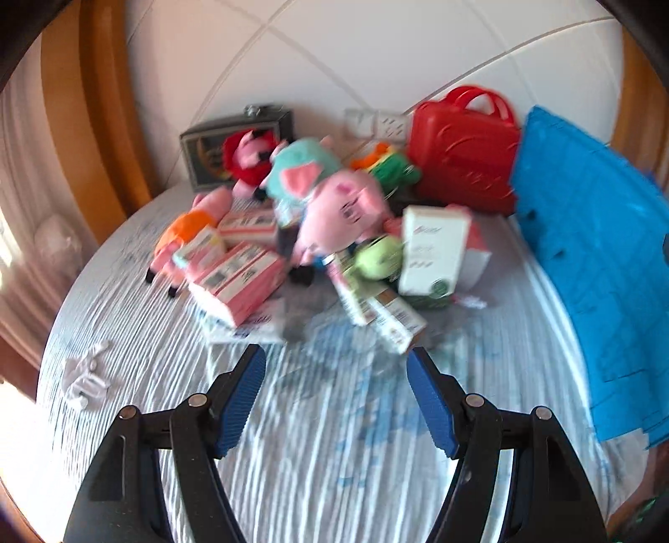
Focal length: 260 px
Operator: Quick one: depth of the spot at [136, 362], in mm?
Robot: 241 millimeters.
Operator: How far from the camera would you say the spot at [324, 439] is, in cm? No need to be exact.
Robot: 20 centimeters.
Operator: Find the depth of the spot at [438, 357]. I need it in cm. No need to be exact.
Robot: 25 centimeters.
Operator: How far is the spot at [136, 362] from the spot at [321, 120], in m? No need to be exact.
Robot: 0.62 meters.
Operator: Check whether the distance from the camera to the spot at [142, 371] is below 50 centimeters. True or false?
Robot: True.
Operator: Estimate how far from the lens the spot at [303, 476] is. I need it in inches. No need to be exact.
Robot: 7 inches.
